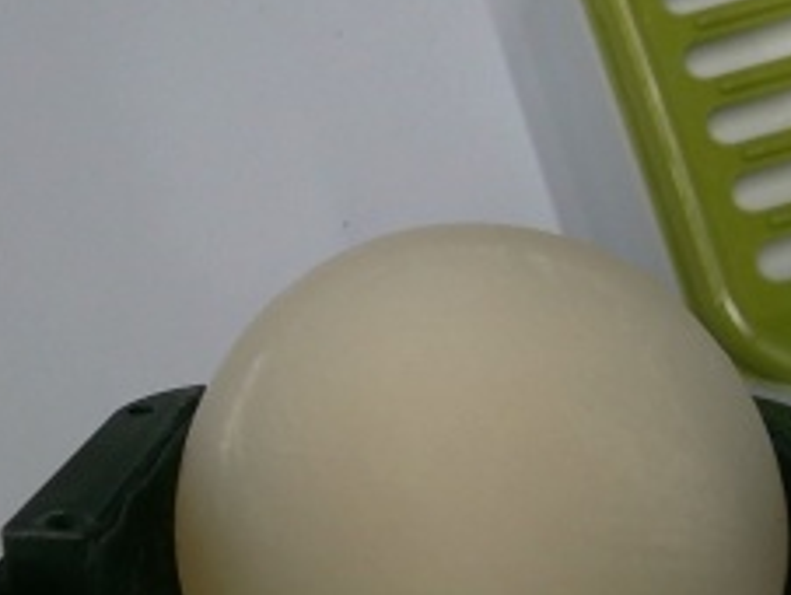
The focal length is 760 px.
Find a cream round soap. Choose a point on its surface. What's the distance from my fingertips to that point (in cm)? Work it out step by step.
Where the fingertips would meet: at (443, 421), depth ≈ 11.2 cm
Cream round soap: at (481, 530), depth ≈ 7.2 cm
Ahead = object depth − fingertip depth = 7.2 − 11.2 = -4.0 cm
Right of the fingertips ≈ 0.0 cm
Down from the fingertips ≈ 0.8 cm
Straight-line distance = √(ahead² + right² + down²) = √((-4.0)² + 0.0² + 0.8²) = 4.1 cm
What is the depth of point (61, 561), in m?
0.065
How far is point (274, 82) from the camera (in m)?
0.196
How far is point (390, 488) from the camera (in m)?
0.073
